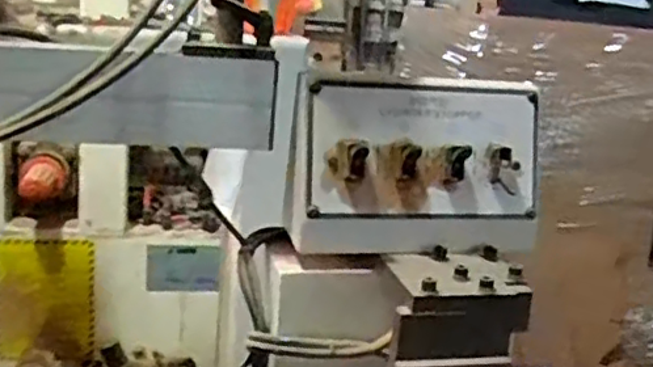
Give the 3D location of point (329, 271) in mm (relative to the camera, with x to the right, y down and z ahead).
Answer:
(3, 80, 697)

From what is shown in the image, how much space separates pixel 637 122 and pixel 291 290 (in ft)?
6.533

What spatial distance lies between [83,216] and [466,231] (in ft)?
3.877

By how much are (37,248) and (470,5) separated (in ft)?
4.819

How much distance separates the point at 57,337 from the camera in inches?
68.52

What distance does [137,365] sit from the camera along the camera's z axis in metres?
1.736

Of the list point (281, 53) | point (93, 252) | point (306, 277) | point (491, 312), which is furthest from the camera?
point (93, 252)

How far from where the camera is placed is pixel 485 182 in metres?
0.699

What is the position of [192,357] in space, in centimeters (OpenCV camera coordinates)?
(-30.9, 39.9, 177.9)

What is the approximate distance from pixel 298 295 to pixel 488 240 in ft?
0.602

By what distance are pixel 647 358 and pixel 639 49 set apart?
0.994m

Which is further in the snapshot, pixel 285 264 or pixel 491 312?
pixel 285 264

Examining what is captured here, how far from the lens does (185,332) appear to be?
1.779 meters

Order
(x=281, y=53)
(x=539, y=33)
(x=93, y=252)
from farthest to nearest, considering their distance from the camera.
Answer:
(x=539, y=33) > (x=93, y=252) > (x=281, y=53)

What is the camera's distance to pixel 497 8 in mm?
2331

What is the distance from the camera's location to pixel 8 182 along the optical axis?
163.3 centimetres

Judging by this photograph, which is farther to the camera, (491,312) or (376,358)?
(376,358)

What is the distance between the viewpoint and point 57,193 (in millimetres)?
1668

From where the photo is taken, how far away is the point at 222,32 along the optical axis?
2.162 ft

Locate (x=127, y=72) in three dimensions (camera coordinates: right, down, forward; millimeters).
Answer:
(-169, -94, 661)

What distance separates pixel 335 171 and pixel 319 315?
0.132m

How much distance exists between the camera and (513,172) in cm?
70.7

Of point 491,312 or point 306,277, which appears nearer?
point 491,312
